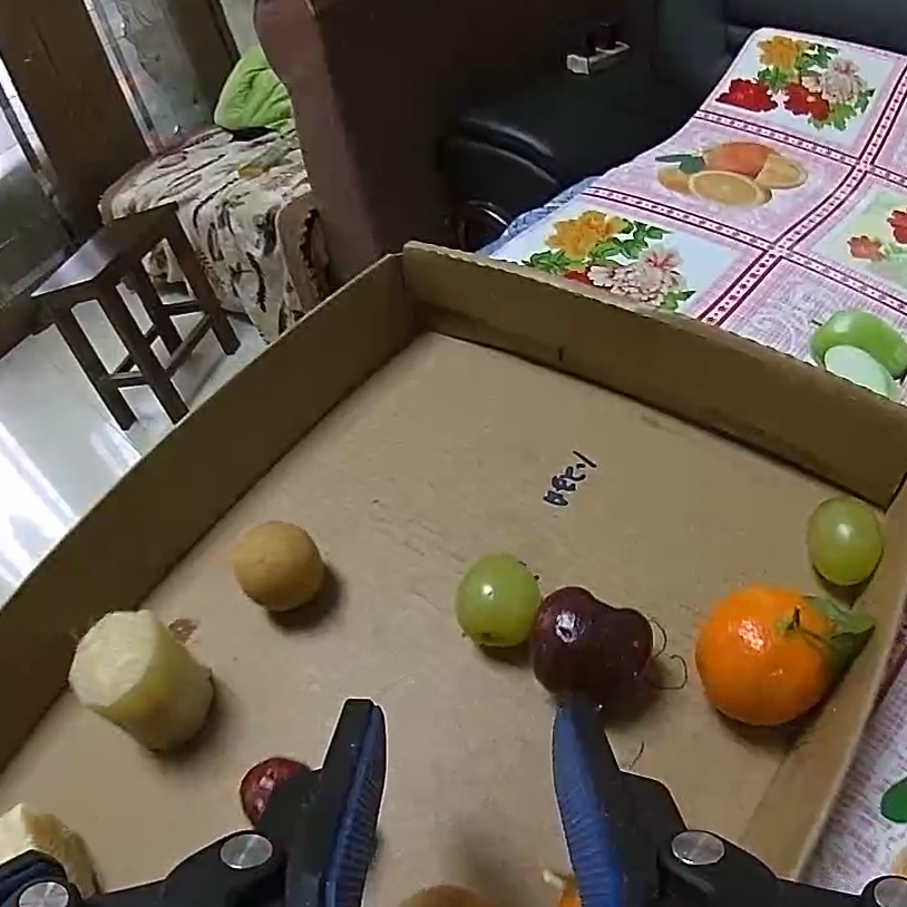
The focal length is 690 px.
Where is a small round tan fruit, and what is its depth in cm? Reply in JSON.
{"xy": [279, 568], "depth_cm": 18.8}
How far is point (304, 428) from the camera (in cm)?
24.9
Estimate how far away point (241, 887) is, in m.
0.071
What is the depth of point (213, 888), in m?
0.070
